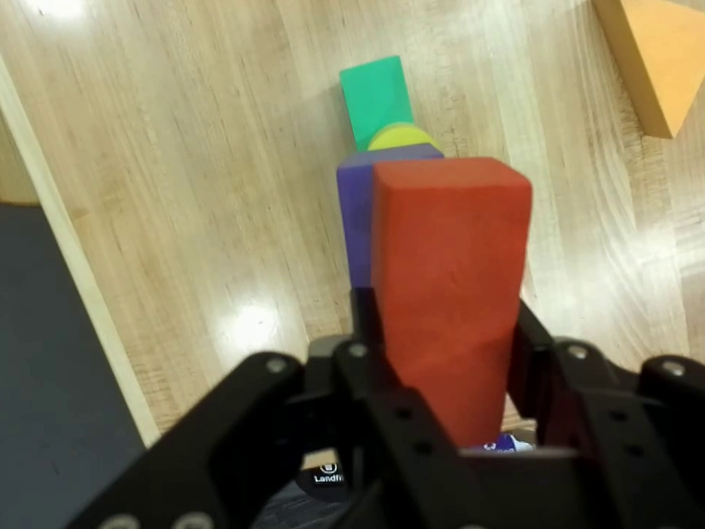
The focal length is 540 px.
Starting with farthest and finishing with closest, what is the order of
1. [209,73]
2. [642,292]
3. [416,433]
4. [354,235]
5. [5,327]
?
[5,327] → [642,292] → [209,73] → [354,235] → [416,433]

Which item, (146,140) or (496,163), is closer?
(496,163)

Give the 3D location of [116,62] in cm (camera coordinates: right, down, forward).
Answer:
(-17.6, -15.1, 39.7)

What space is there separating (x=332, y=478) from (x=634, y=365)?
0.792 metres

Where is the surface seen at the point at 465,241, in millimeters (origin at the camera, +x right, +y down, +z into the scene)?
(27, -6, 132)

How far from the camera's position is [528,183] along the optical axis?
0.422 ft

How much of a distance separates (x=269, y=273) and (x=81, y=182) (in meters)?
0.165

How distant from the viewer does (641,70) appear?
0.349 meters

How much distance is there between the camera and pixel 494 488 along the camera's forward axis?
86mm

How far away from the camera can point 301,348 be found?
45.3cm

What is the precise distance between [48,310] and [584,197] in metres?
1.606

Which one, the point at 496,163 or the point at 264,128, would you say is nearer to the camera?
the point at 496,163

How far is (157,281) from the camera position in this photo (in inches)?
17.42

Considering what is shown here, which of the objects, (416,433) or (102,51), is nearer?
(416,433)

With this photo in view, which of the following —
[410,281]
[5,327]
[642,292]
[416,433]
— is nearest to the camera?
[416,433]

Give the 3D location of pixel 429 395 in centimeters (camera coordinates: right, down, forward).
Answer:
(2.1, 3.6, 14.7)

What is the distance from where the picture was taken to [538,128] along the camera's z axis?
0.393m

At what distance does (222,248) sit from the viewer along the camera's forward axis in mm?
432

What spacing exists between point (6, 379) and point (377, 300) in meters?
1.894

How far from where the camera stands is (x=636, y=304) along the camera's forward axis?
1.398ft

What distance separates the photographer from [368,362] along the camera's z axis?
120 mm

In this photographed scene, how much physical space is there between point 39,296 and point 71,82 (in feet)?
4.548

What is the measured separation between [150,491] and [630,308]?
16.74 inches
